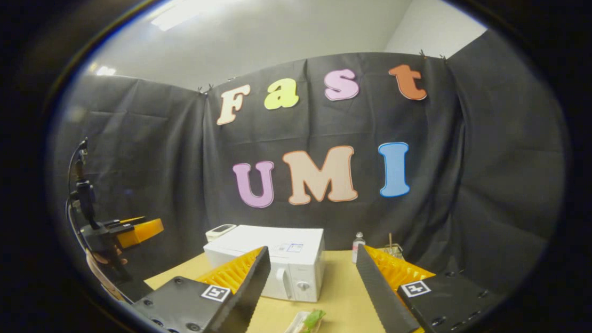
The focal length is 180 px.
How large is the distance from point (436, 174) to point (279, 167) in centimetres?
84.2

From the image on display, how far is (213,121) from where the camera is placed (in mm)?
1117

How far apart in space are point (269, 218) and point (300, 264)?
1.868 feet

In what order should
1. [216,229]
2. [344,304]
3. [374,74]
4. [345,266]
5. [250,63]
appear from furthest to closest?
[250,63]
[216,229]
[374,74]
[345,266]
[344,304]

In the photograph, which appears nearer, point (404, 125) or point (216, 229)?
point (404, 125)

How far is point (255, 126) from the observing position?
99.5cm

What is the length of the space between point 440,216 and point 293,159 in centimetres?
90.4

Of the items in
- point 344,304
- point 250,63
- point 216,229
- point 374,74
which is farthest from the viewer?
point 250,63

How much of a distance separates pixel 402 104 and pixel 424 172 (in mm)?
421

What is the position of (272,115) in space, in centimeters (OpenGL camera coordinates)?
(-13.9, 33.6, -95.9)

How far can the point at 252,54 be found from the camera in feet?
3.309

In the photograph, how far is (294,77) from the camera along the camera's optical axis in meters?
0.930

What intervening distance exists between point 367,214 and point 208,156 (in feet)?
3.622

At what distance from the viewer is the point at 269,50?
99.0 centimetres

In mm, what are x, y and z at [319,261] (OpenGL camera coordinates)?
(73, -372, -511)

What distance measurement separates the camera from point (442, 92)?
604 mm

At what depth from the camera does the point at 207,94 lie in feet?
3.823

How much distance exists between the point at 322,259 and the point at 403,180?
57.1cm

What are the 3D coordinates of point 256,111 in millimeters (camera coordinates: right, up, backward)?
(-246, 386, -998)

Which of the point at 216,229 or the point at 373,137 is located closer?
the point at 373,137

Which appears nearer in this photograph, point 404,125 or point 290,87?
point 404,125

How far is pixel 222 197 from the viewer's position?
108.0 centimetres

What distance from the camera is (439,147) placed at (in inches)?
25.23
